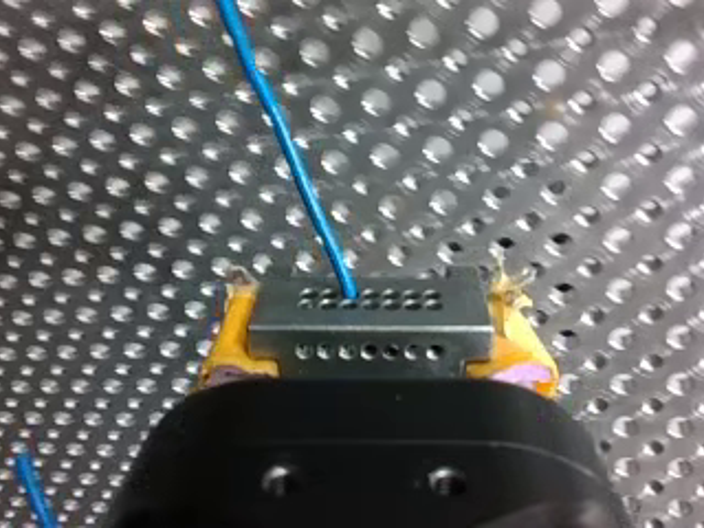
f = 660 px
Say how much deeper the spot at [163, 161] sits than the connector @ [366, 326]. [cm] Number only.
16.3
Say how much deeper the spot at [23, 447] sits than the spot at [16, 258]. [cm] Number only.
5.4
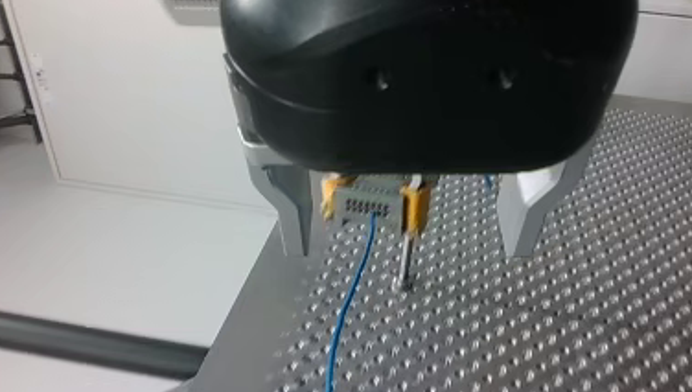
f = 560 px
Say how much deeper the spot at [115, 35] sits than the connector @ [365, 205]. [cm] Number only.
115.5
